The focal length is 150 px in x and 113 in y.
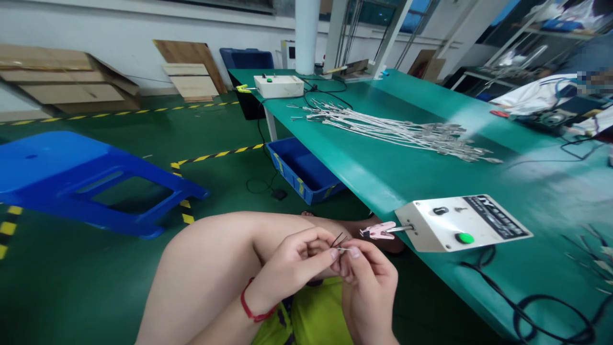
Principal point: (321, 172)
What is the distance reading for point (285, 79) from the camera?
54.0cm

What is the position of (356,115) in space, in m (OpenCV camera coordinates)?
(0.118, -0.257, 0.510)

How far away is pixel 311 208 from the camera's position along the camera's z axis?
1.004 metres

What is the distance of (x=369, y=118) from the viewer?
1.670 ft

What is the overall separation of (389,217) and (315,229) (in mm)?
143

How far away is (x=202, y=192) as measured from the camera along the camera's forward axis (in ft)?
3.245

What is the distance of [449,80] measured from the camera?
1.721 m

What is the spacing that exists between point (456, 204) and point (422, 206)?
0.216 ft

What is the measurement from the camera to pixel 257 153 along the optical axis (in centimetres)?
125.2

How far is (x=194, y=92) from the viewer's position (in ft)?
5.373

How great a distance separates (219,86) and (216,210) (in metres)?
1.908

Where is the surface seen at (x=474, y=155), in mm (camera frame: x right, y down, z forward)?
(449, -67, 445)

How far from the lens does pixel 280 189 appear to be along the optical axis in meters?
1.056

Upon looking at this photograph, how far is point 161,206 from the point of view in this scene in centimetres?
77.8

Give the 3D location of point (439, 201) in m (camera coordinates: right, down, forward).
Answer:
(0.194, 0.063, 0.249)
